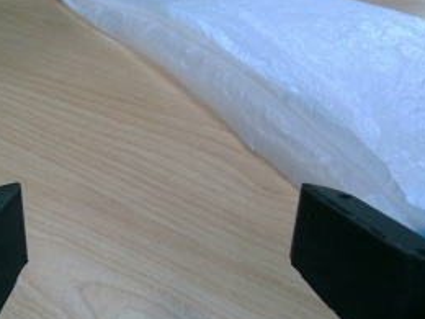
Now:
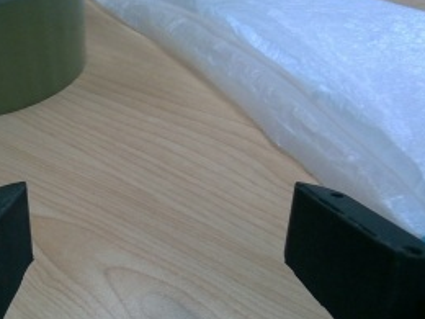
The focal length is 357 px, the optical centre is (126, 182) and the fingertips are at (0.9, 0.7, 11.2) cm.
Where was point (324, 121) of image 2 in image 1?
[295, 123]
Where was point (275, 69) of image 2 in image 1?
[246, 72]
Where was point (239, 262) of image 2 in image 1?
[215, 271]
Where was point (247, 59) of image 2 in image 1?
[219, 63]
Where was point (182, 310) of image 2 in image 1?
out of view
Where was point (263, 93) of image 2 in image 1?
[235, 97]
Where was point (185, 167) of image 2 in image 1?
[160, 175]
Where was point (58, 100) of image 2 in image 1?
[30, 111]
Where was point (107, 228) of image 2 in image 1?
[81, 242]
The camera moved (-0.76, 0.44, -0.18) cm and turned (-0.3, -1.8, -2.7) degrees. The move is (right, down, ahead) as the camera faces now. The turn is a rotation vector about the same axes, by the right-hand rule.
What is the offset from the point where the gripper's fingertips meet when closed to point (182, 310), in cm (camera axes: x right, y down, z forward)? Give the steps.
Same point in image 1: out of view, so can't triangulate
Estimated depth ~ 13.4 cm
Right of the camera = (x - centre x) * depth / focal length = (182 - 126) * 13.4 / 357 = 2.1 cm
Down from the camera = (y - centre y) * depth / focal length = (310 - 182) * 13.4 / 357 = 4.8 cm
From the fingertips = (right, down, depth) - fingertips = (2.1, 4.8, 13.4) - (0.9, 0.7, 11.2) = (1.2, 4.1, 2.2) cm
Is that point where the fingertips would close? no
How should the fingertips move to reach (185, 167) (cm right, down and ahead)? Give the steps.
Same point in image 1: (160, 175)
Lens distortion: small
With the camera's turn undone = (160, 175) rotated by (0.3, 1.8, 2.7) degrees = (172, 175)
Shift in x = 172 - 185 = -13 px
Pixels from centre = 172 - 126 = 46 px
Depth = (focal length * move right - pixels from centre * move ahead) / shift = (357 * (-0.76) - 46 * (-0.18)) / (-13) = (-271.32 - (-8.28)) / (-13) = -263.04 / (-13) = 20.2 cm
Right of the camera = (x - centre x) * depth / focal length = (185 - 126) * 20.2 / 357 = 3.3 cm
Down from the camera = (y - centre y) * depth / focal length = (167 - 182) * 20.2 / 357 = -0.8 cm
From the fingertips = (right, down, depth) - fingertips = (3.3, -0.8, 20.2) - (0.9, 0.7, 11.2) = (2.4, -1.5, 9.0) cm
Is that point where the fingertips would close? no
